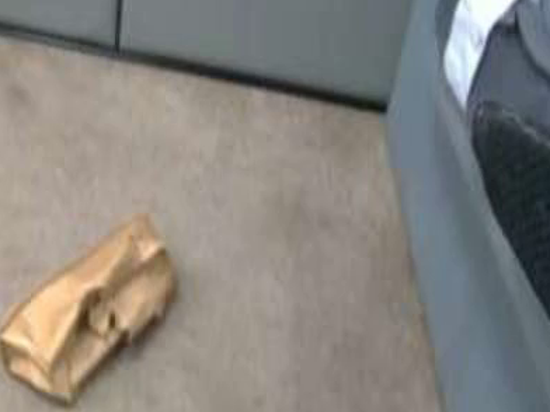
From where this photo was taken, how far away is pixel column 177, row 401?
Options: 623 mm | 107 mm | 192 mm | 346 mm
623 mm

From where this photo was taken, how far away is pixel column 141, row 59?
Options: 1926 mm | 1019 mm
1019 mm

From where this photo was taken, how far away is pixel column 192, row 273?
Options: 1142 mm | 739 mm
739 mm

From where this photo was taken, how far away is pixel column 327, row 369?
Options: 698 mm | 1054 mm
698 mm

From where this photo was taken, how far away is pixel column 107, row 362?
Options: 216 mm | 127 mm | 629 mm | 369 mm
629 mm

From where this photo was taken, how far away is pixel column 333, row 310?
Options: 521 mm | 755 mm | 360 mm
755 mm

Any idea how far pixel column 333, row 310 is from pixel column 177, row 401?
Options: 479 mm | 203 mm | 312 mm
203 mm

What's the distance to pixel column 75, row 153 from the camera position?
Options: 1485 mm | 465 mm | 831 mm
831 mm

